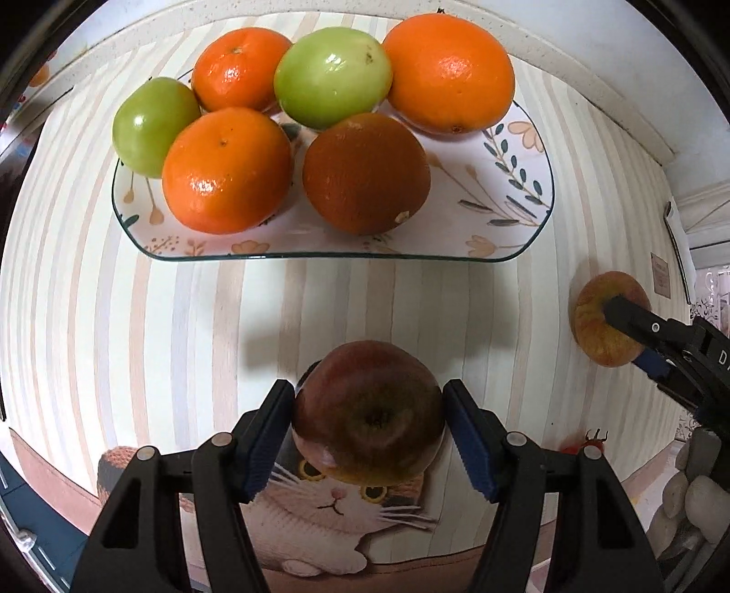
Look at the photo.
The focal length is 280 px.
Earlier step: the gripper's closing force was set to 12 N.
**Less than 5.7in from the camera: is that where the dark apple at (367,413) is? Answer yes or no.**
Yes

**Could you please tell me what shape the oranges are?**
The oranges are round.

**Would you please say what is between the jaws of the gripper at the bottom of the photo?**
A dark red apple

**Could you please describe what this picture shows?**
A gripper has a dark red apple between its jaws above a striped surface with a cat picture, with a floral-patterned plate of orange and green fruit behind it and another gripper by an apple on the right.

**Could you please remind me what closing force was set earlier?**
12 N

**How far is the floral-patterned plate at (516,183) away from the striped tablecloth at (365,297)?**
They're about 4.9in apart.

